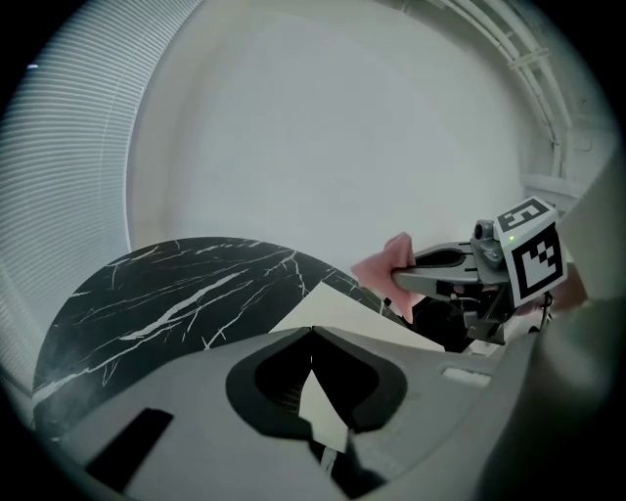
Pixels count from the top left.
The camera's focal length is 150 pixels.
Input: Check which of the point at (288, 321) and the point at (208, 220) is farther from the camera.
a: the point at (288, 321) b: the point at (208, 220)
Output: b: the point at (208, 220)
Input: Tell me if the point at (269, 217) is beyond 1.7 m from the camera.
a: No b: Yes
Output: a: No
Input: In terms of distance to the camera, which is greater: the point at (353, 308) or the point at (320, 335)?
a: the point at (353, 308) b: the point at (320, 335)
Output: a: the point at (353, 308)
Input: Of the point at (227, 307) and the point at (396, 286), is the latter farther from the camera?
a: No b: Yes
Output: a: No
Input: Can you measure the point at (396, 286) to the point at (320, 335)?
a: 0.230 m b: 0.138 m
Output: b: 0.138 m
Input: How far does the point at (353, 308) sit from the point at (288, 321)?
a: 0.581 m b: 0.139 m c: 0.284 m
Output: b: 0.139 m
